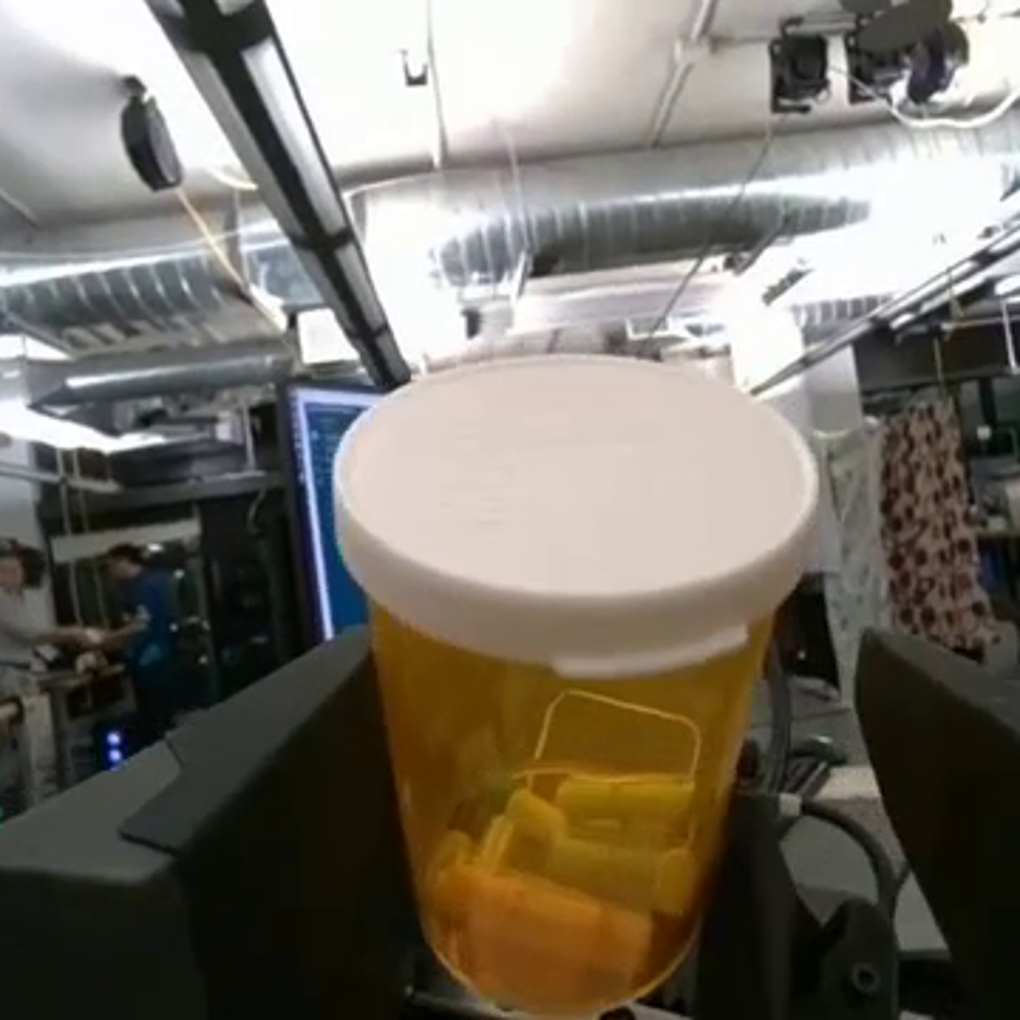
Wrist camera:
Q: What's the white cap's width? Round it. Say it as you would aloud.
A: Four centimetres
